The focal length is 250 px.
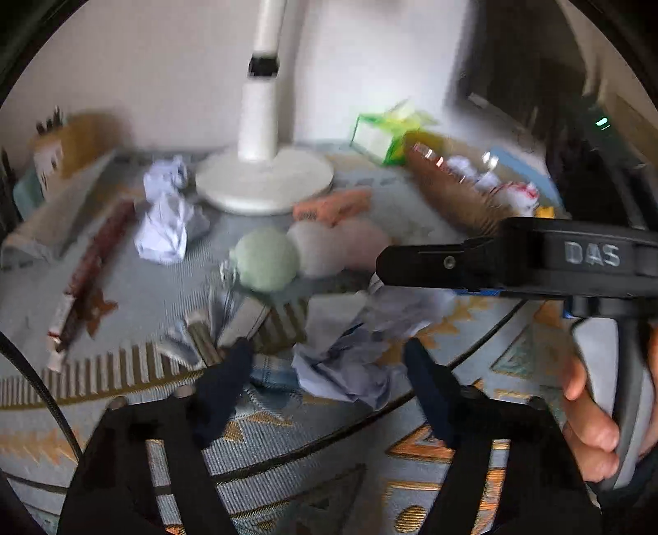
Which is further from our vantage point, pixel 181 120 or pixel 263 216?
pixel 181 120

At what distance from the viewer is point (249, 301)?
0.148 metres

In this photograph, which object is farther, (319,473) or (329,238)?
(329,238)

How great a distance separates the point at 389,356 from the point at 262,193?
0.174 meters

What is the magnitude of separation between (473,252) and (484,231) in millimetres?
163

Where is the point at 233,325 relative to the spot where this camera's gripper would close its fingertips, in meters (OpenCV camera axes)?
(-0.051, -0.007, 0.001)

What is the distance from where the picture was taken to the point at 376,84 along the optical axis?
1.092 ft

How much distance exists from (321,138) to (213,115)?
183mm

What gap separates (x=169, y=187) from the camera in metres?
0.197

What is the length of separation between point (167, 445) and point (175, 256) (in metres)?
0.144

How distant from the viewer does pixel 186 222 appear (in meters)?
0.162

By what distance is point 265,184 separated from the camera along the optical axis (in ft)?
0.761

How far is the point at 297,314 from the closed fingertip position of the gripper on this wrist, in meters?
0.033

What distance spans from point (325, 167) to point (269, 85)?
0.381 feet

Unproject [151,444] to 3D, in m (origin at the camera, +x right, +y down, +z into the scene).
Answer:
(-0.089, 0.087, 0.083)

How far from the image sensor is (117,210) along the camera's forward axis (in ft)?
0.564

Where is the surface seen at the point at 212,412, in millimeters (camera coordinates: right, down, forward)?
(-36, 44, 66)

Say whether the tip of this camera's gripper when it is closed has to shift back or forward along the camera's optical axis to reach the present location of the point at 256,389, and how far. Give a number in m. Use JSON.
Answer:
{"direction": "back", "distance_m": 0.021}

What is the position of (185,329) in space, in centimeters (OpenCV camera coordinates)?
(-7.6, 3.0, 12.0)

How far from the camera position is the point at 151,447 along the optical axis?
0.082 metres

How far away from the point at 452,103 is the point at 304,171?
1.399 ft

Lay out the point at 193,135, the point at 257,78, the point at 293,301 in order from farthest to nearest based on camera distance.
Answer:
the point at 193,135 > the point at 257,78 > the point at 293,301

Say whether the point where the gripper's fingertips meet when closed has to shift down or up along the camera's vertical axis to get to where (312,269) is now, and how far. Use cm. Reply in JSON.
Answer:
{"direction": "up", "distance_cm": 3.8}

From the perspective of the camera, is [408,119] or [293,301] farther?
[408,119]

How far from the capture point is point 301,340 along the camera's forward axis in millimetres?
145

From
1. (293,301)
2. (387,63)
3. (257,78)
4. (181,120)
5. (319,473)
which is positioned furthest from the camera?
(387,63)

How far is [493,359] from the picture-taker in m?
0.151
